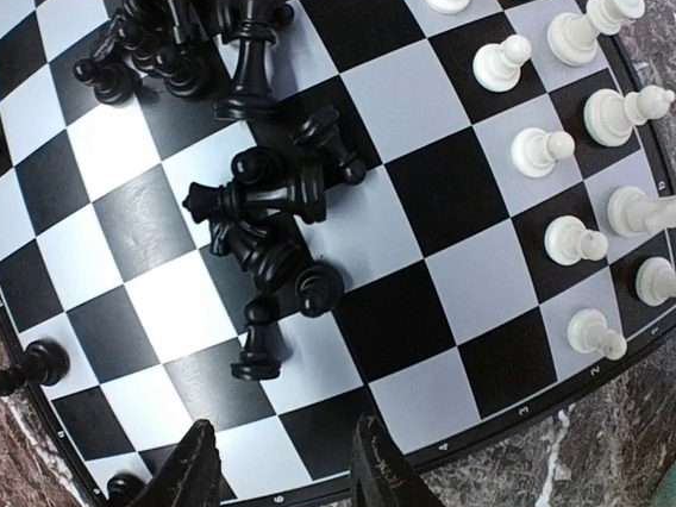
The black pawn at pixel <45, 364> is on the left or the right of the end effector?
left
I need to line up with the board at pixel <444, 343>. How far sideways in centimeters? Digits only. Use signs: + is left.
-5.1
What's the remaining forward stroke to the black pawn at pixel <45, 364> in centimeters? Digits only.
3.7
Forward distance along the tool axis, fingertips to the board at pixel <444, 343> in centimeters? Digits only.
3.2
